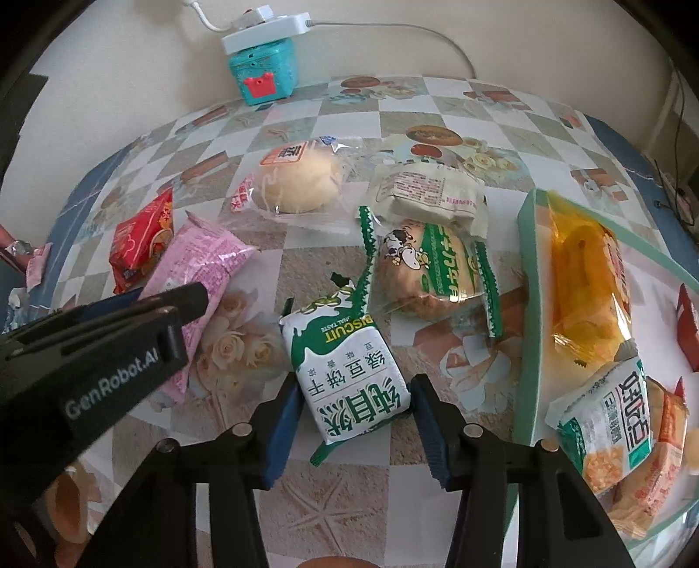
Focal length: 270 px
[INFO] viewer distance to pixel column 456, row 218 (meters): 0.147
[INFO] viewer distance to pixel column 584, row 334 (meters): 0.096
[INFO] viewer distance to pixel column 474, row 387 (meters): 0.125
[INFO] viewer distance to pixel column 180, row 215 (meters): 0.197
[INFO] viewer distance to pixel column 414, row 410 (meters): 0.104
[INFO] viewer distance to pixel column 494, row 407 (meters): 0.119
